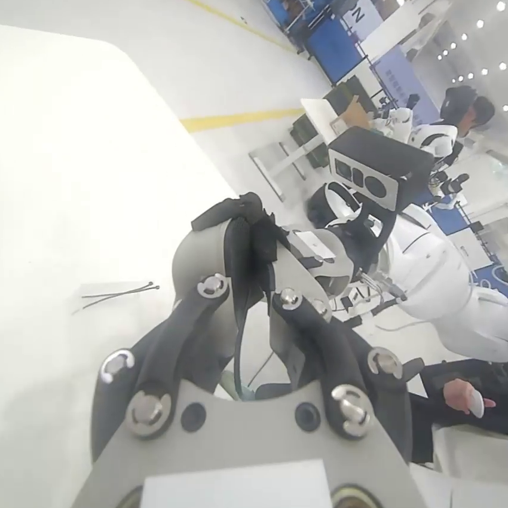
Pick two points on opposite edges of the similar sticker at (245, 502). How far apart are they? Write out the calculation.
Real size ~ 3.4 cm
Edges: (139, 502), (331, 502)
Apparent size = 331 - 139 = 192 px
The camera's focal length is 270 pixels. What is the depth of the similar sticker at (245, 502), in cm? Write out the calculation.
Depth = focal length * real size / apparent size = 270 * 3.4 / 192 = 4.8 cm
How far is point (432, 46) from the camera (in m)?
5.97
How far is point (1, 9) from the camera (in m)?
1.19
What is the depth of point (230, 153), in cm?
206.0
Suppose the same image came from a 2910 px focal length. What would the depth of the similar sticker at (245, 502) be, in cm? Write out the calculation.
Depth = focal length * real size / apparent size = 2910 * 3.4 / 192 = 51.5 cm
